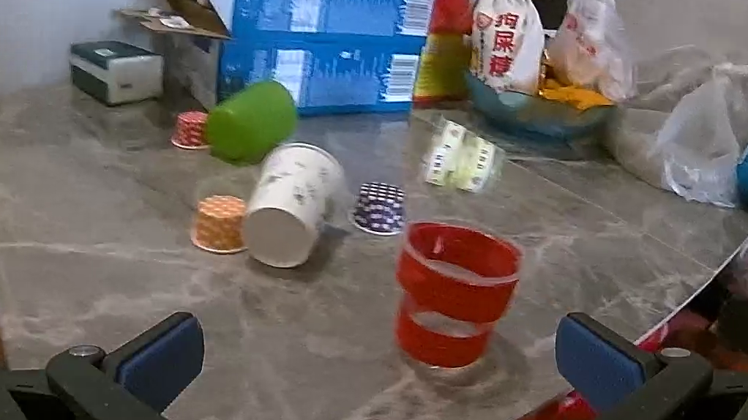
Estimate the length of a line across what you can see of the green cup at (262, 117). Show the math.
Physical span ≈ 10.0 cm
Edge pixels: (210, 149), (293, 100)
Span in pixels = √((293 - 210)² + (149 - 100)²) = 96 px
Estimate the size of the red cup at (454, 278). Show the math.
Physical span ≈ 8.3 cm
Edge pixels: (429, 364), (470, 228)
Span in pixels = √((470 - 429)² + (364 - 228)²) = 142 px
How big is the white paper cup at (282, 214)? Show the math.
Physical span ≈ 9.7 cm
Edge pixels: (258, 260), (320, 148)
Span in pixels = √((320 - 258)² + (260 - 148)²) = 128 px
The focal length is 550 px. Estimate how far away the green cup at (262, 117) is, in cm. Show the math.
Distance from the camera = focal length × physical span / span in pixels = 550 × 10.0 / 96 = 57.3 cm
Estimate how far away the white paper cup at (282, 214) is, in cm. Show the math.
Distance from the camera = focal length × physical span / span in pixels = 550 × 9.7 / 128 = 41.7 cm
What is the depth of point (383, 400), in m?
0.281
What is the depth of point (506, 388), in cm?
30.3
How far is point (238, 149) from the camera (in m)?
0.537
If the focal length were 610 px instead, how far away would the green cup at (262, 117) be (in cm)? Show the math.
Distance from the camera = focal length × physical span / span in pixels = 610 × 10.0 / 96 = 63.5 cm
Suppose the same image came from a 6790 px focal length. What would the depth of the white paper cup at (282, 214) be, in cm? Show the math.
Distance from the camera = focal length × physical span / span in pixels = 6790 × 9.7 / 128 = 514.6 cm
